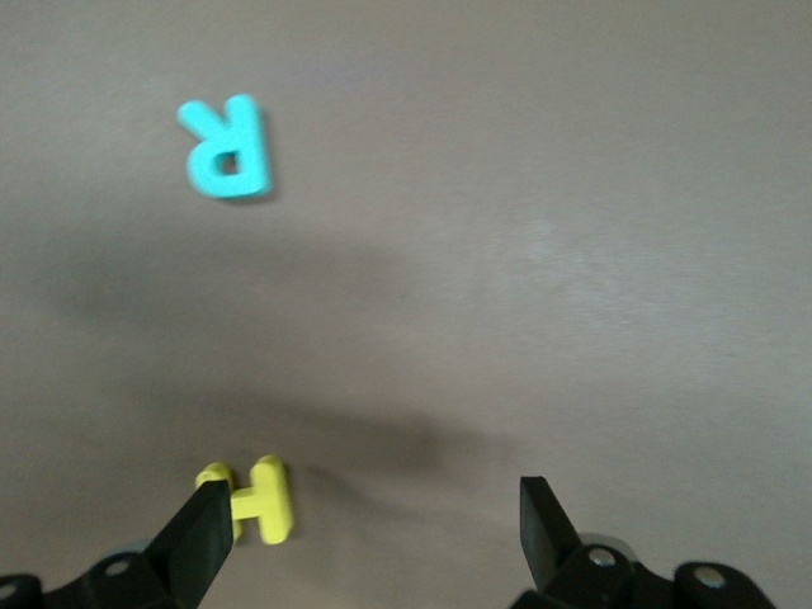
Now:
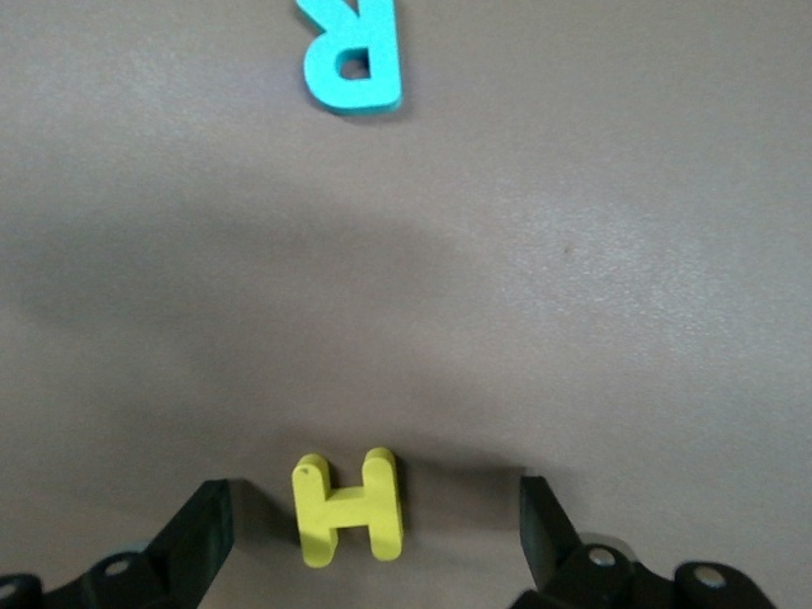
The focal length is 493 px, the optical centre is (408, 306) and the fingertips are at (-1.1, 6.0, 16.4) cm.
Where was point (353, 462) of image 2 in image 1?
[248, 467]
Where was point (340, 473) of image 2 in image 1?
[238, 477]
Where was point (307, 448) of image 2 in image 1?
[211, 458]
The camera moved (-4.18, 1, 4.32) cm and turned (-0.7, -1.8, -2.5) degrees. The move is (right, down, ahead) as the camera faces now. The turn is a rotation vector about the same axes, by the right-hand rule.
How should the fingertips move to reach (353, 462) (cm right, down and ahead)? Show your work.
In image 1: (248, 467)
Lens distortion: small
Without the rotation = (248, 467) rotated by (0.7, 1.8, 2.5) degrees = (259, 452)
Shift in x = 259 - 353 = -94 px
Pixels from centre = 259 - 408 = -149 px
Depth = (focal length * move right - pixels from centre * move ahead) / shift = (493 * (-4.18) - (-149) * 4.32) / (-94) = (-2060.74 - (-643.68)) / (-94) = -1417.06 / (-94) = 15.1 cm
Right of the camera = (x - centre x) * depth / focal length = (353 - 408) * 15.1 / 493 = -1.7 cm
Down from the camera = (y - centre y) * depth / focal length = (462 - 306) * 15.1 / 493 = 4.8 cm
Offset = (right, down, depth) - fingertips = (-1.7, 4.8, 15.1) - (-1.1, 6.0, 16.4) = (-0.6, -1.2, -1.3) cm
If I closed now, would that point be between the fingertips? maybe
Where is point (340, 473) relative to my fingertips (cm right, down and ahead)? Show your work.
In image 1: (238, 477)
Lens distortion: small
Without the rotation = (238, 477) rotated by (0.7, 1.8, 2.5) degrees = (249, 461)
Shift in x = 249 - 340 = -91 px
Pixels from centre = 249 - 408 = -159 px
Depth = (focal length * move right - pixels from centre * move ahead) / shift = (493 * (-4.18) - (-159) * 4.32) / (-91) = (-2060.74 - (-686.88)) / (-91) = -1373.86 / (-91) = 15.1 cm
Right of the camera = (x - centre x) * depth / focal length = (340 - 408) * 15.1 / 493 = -2.1 cm
Down from the camera = (y - centre y) * depth / focal length = (473 - 306) * 15.1 / 493 = 5.1 cm
Offset = (right, down, depth) - fingertips = (-2.1, 5.1, 15.1) - (-1.1, 6.0, 16.4) = (-1.0, -0.9, -1.3) cm
If I closed now, would that point be between the fingertips? yes
